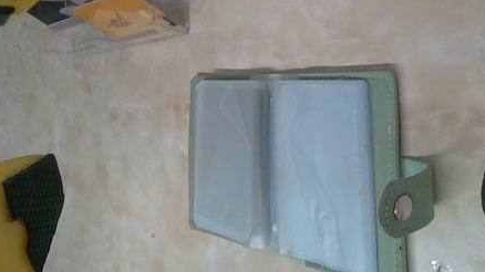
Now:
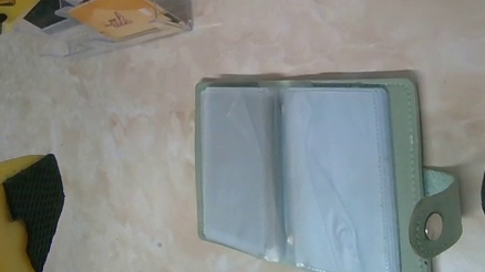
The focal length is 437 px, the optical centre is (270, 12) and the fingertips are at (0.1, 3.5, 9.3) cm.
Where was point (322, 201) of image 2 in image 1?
[306, 190]
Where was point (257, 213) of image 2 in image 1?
[244, 202]
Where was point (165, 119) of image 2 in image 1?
[162, 113]
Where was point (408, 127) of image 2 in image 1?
[387, 118]
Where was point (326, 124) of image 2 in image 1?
[311, 115]
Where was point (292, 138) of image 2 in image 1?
[279, 129]
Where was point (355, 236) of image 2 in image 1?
[336, 222]
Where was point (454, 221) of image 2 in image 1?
[425, 205]
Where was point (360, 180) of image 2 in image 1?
[341, 169]
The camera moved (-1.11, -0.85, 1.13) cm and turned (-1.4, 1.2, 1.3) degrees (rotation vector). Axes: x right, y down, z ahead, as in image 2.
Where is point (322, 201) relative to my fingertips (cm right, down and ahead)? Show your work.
In image 1: (306, 190)
Lens distortion: small
Corrected for the turn = (306, 190) rotated by (1.4, -1.2, -1.3) degrees = (300, 177)
Disparity in y = 177 - 201 = -24 px
Pixels from centre = 177 - 12 = 165 px
Depth = (focal length * move down - pixels from centre * move ahead) / disparity = (437 * (-0.85) - 165 * 1.13) / (-24) = (-371.45 - 186.45) / (-24) = -557.9 / (-24) = 23.2 cm
Right of the camera = (x - centre x) * depth / focal length = (322 - 270) * 23.2 / 437 = 2.8 cm
Down from the camera = (y - centre y) * depth / focal length = (201 - 12) * 23.2 / 437 = 10.0 cm
Offset = (right, down, depth) - fingertips = (2.8, 10.0, 23.2) - (0.1, 3.5, 9.3) = (2.7, 6.5, 13.9) cm
Between the fingers? no
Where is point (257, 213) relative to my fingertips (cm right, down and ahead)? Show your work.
In image 1: (244, 202)
Lens distortion: small
Corrected for the turn = (244, 202) rotated by (1.4, -1.2, -1.3) degrees = (239, 190)
Disparity in y = 190 - 213 = -23 px
Pixels from centre = 190 - 12 = 178 px
Depth = (focal length * move down - pixels from centre * move ahead) / disparity = (437 * (-0.85) - 178 * 1.13) / (-23) = (-371.45 - 201.14) / (-23) = -572.59 / (-23) = 24.9 cm
Right of the camera ~ -0.7 cm
Down from the camera ~ 11.6 cm
Offset = (right, down, depth) - fingertips = (-0.7, 11.6, 24.9) - (0.1, 3.5, 9.3) = (-0.8, 8.1, 15.6) cm
Between the fingers? no
